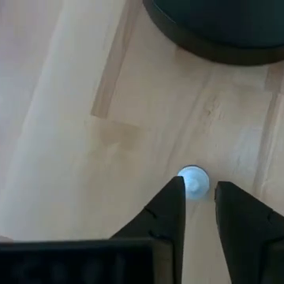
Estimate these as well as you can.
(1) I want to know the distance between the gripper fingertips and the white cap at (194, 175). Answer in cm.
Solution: 5.1 centimetres
